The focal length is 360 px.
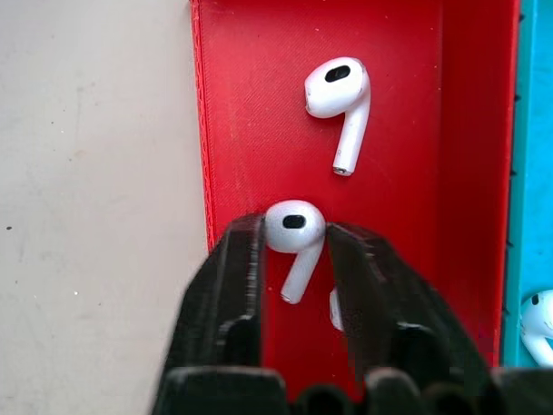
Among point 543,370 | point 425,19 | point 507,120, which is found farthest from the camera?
point 425,19

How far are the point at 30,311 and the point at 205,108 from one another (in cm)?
8.7

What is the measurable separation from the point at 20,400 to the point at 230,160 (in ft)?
0.360

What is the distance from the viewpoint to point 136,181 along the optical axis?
10.9cm

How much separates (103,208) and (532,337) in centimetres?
13.7

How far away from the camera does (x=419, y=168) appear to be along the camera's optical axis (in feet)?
0.357

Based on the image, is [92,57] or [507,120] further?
[92,57]

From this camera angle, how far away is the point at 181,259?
0.113 metres

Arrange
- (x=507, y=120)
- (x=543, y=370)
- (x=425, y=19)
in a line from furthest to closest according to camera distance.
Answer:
(x=425, y=19)
(x=507, y=120)
(x=543, y=370)

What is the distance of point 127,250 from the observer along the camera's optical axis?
11.2 centimetres

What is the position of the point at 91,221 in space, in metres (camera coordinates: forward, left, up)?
(0.111, 0.058, -0.004)

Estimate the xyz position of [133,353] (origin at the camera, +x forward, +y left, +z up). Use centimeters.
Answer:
(11.8, 4.7, -4.8)

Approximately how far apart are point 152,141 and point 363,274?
72mm

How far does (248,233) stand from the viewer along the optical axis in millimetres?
85

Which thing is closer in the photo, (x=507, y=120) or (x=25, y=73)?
(x=507, y=120)

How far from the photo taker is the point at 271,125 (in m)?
0.106

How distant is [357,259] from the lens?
3.15 inches

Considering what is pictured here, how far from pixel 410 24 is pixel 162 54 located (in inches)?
2.85

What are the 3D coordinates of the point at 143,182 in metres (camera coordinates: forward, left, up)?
(0.109, 0.040, 0.008)

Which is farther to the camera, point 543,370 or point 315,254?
point 315,254

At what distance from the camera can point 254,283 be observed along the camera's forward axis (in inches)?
2.60

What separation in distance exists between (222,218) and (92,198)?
41 millimetres

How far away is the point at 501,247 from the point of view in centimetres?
8.3
